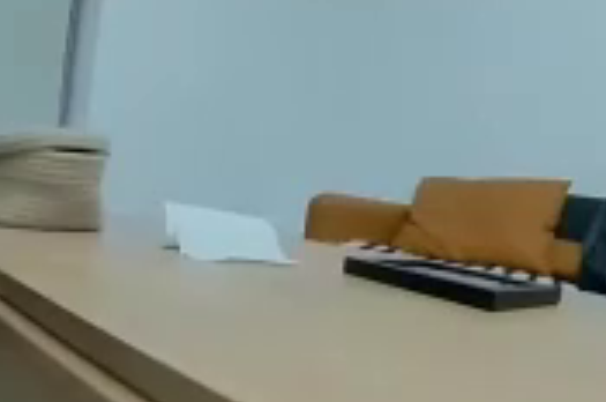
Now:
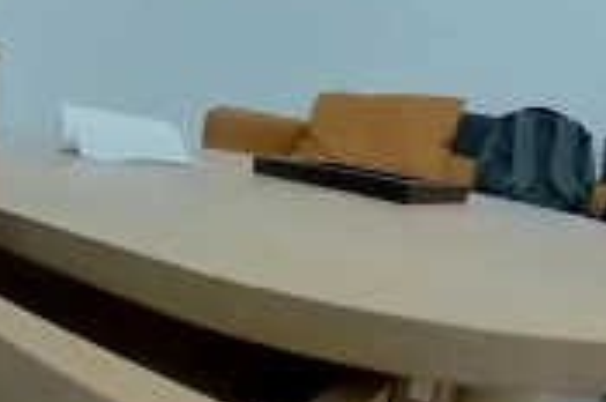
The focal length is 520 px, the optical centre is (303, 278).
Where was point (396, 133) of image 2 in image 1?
[499, 218]
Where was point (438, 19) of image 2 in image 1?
[538, 102]
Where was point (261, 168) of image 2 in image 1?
[351, 269]
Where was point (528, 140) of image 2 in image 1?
out of view
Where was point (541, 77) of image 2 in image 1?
out of view
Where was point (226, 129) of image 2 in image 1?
[330, 217]
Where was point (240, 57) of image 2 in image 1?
[344, 144]
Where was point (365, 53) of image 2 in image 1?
[467, 139]
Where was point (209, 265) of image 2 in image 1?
[269, 400]
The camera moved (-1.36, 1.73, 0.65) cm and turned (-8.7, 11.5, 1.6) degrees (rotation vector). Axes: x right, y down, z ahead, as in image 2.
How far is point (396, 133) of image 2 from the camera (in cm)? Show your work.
In image 1: (499, 218)
Lens distortion: too large to triangulate
Depth ≈ 157.8 cm
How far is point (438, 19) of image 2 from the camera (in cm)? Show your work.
In image 1: (538, 102)
Lens distortion: too large to triangulate
Depth ≈ 166.4 cm
